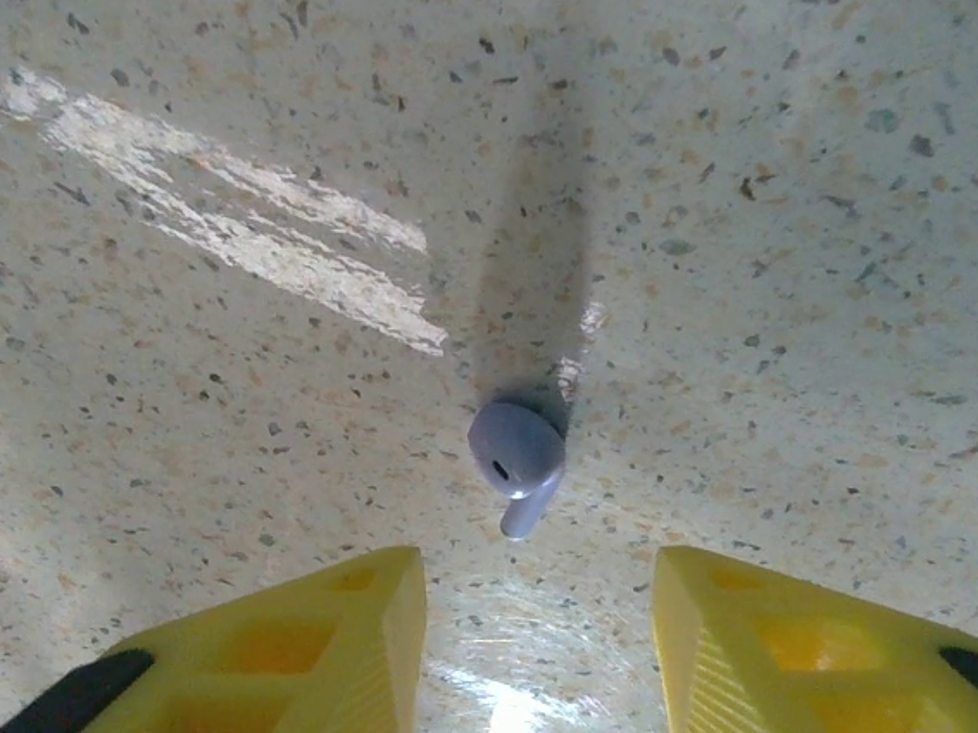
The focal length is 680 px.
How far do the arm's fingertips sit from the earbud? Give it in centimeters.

From the end effector fingertips to the earbud it is 2.3 centimeters.

